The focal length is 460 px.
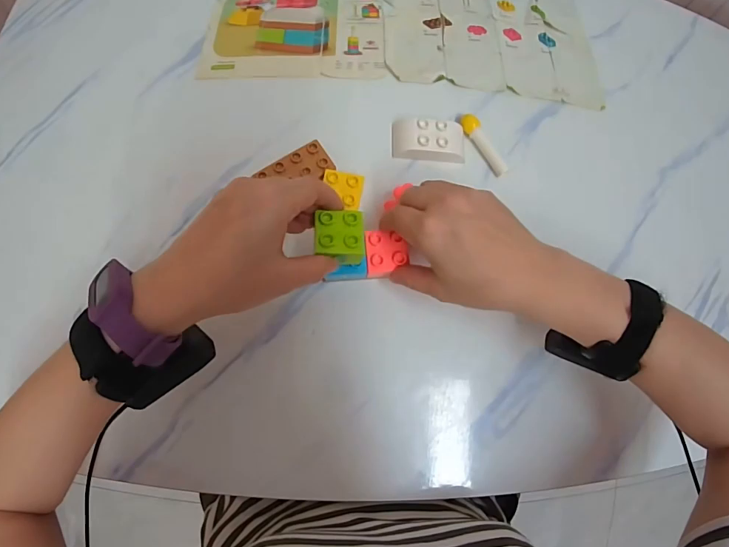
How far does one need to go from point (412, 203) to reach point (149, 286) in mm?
171

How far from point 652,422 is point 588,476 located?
3.20 inches

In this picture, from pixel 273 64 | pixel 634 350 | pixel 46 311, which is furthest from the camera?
pixel 273 64

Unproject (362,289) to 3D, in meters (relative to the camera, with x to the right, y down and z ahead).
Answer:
(-0.001, 0.012, 0.351)

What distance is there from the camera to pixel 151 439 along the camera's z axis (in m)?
0.32

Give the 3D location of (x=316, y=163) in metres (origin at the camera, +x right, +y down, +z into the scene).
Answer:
(-0.039, -0.090, 0.362)

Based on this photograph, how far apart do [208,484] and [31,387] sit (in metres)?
0.17

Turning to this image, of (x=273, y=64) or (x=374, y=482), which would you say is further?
(x=273, y=64)

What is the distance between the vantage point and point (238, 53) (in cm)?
39.4

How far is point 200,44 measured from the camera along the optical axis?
1.290 ft

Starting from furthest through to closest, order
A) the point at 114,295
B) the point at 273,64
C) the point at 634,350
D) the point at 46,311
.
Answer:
the point at 273,64
the point at 46,311
the point at 634,350
the point at 114,295

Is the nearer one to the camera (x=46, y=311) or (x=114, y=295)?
(x=114, y=295)

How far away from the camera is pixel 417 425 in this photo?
338 mm

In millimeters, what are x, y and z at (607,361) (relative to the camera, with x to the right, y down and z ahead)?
(154, 53, 255)

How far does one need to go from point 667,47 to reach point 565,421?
48.3 centimetres

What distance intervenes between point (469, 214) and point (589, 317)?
96 mm

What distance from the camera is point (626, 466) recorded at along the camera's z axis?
1.138 ft

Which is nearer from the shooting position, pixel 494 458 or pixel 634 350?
pixel 634 350

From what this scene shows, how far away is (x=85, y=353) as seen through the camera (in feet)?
0.68

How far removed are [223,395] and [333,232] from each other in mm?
154

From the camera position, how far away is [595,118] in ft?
1.33

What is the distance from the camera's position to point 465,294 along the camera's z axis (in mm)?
273

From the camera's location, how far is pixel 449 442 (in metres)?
0.34
